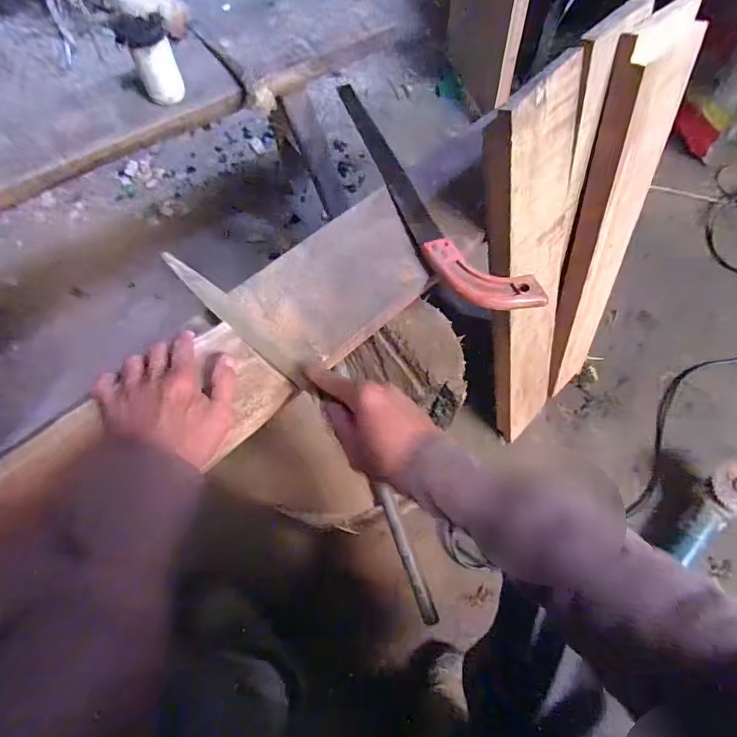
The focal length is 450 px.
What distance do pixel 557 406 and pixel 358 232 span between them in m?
0.667

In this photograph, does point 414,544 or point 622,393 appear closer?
point 414,544

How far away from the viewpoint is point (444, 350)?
0.609 m

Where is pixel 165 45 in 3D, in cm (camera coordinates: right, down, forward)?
(-27.9, -44.5, 62.4)

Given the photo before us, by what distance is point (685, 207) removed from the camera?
3.972 feet

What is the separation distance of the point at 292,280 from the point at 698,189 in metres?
1.269

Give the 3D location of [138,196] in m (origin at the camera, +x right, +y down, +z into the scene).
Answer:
(-0.611, -0.455, 1.203)

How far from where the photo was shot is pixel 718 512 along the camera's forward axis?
841 millimetres

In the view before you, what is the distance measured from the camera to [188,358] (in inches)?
16.95

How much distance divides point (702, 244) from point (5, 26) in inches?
86.08

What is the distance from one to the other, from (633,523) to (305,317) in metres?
0.822

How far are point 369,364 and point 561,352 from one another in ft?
1.362

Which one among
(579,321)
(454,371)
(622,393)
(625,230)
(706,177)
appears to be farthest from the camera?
(706,177)

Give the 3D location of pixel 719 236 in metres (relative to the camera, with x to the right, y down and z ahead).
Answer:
(0.869, -0.327, 1.121)

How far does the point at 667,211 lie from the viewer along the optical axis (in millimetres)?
1232

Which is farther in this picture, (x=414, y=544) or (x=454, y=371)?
(x=414, y=544)

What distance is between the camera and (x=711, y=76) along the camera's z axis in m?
1.086

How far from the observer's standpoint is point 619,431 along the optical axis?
3.161ft

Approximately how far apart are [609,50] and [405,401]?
1.465 ft

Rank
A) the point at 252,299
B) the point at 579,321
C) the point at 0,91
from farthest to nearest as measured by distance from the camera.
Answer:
1. the point at 0,91
2. the point at 579,321
3. the point at 252,299

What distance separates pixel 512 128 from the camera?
18.06 inches

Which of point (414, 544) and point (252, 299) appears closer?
point (252, 299)

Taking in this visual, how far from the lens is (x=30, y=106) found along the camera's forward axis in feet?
4.595
